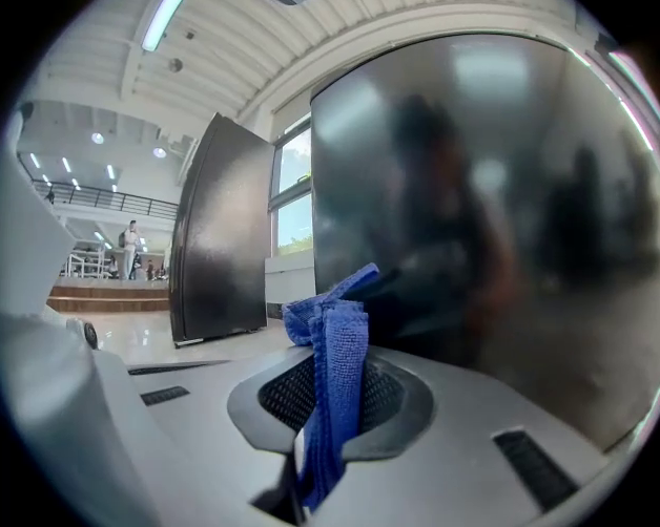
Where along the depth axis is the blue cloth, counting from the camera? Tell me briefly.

The blue cloth sits about 7.8 cm away.

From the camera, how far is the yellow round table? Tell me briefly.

There isn't a yellow round table in this view.

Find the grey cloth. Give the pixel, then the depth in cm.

I can't find the grey cloth in this picture.

